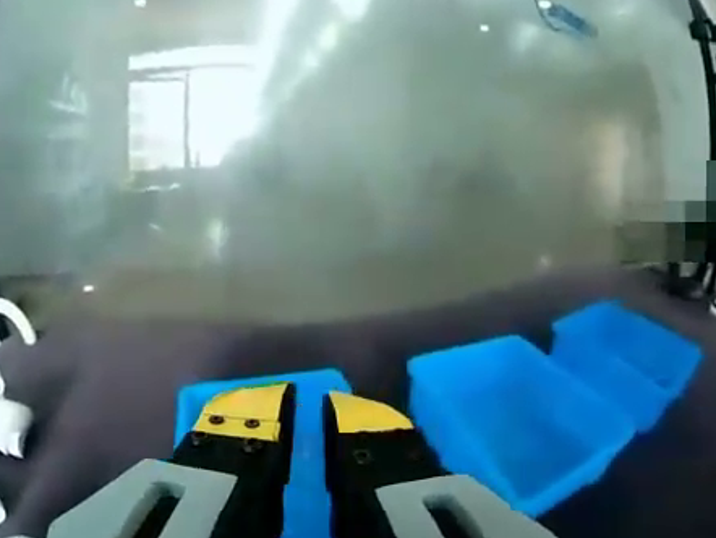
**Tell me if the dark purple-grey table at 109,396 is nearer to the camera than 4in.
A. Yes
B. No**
B. No

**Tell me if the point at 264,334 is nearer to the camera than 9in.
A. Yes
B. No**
B. No

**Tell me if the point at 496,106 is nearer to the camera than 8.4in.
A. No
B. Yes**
A. No

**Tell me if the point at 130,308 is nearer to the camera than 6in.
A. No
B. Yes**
A. No

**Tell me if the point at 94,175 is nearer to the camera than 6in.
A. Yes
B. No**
B. No

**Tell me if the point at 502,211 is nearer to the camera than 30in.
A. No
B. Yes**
B. Yes

